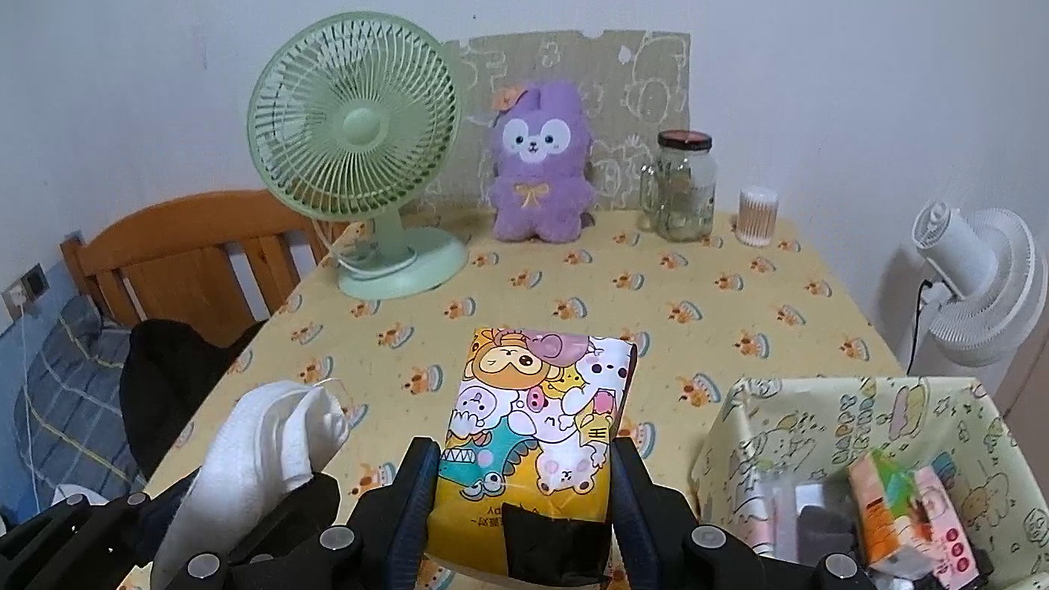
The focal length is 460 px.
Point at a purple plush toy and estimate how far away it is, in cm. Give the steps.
Position in the image: (539, 143)
Edge pixels: (496, 163), (586, 161)
Size in the image = sqrt((586 - 496)^2 + (163 - 161)^2) = 90 px
True size ≈ 11.8 cm
Depth = focal length * true size / size in the image = 460 * 11.8 / 90 = 60.3 cm
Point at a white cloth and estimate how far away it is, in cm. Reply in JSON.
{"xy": [283, 432], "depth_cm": 10.8}
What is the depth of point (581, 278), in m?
0.516
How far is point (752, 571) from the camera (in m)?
0.065
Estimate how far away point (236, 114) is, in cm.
61.2
